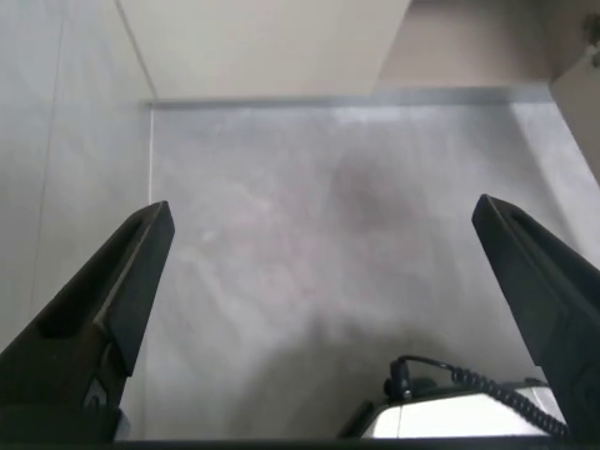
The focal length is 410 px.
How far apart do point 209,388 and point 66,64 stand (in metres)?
0.541

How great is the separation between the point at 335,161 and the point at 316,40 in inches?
10.71

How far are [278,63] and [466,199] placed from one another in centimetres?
47.6

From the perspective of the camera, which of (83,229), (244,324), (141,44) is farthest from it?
(244,324)

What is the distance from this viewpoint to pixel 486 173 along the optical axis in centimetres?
88.2

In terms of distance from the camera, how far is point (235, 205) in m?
0.805

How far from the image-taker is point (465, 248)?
828 mm

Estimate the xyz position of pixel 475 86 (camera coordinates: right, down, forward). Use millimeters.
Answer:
(350, -275, 816)

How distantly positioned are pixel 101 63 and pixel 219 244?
365mm

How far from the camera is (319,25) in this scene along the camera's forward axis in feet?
1.981

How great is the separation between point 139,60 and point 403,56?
0.484 metres

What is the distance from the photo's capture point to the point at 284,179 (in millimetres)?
831

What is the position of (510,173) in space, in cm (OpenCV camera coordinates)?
(45.8, -11.3, 88.7)

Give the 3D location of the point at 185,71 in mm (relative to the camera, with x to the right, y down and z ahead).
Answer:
(-187, -251, 668)

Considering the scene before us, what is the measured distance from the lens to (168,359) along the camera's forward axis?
0.714 m

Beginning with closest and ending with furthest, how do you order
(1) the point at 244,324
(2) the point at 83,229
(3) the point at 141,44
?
(2) the point at 83,229 → (3) the point at 141,44 → (1) the point at 244,324

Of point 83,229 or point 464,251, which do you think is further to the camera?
point 464,251

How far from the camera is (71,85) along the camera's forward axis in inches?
17.64

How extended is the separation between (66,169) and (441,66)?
0.690 metres

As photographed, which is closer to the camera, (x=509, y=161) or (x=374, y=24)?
(x=374, y=24)

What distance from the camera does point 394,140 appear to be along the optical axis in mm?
882

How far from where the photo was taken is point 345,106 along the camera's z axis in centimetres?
89.2

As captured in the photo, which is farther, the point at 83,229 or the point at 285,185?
the point at 285,185
